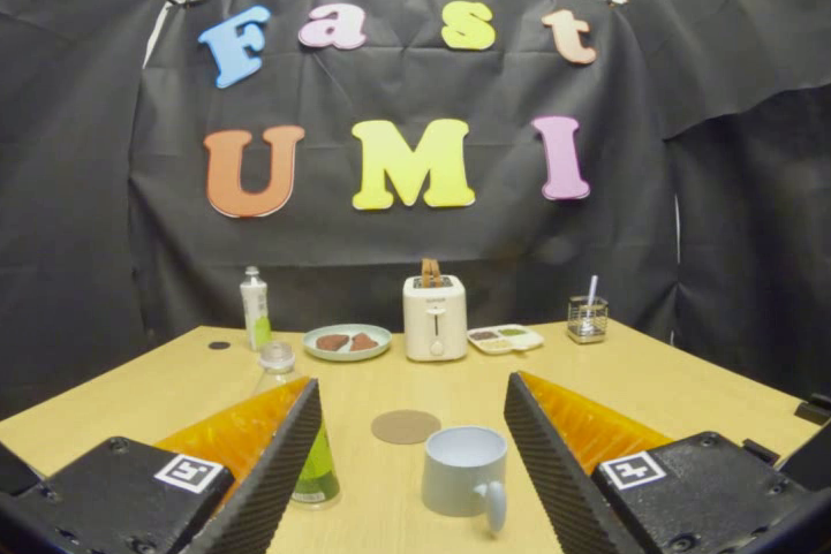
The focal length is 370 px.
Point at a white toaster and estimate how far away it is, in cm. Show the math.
Location: (433, 317)
Opposite edges: (404, 319), (466, 316)
Apparent span = sqrt((466 - 404)^2 + (319 - 316)^2) = 62 px
Real span: about 12.3 cm
Distance = focal length * real span / apparent span = 370 * 12.3 / 62 = 73.4 cm
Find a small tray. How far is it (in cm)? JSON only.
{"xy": [506, 338], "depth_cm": 79.4}
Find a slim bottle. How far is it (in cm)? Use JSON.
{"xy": [256, 308], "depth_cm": 76.3}
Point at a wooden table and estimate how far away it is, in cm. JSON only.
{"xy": [704, 386], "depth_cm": 39.7}
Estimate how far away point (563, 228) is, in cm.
105.2
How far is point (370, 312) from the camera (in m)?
1.008
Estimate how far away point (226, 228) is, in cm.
99.1
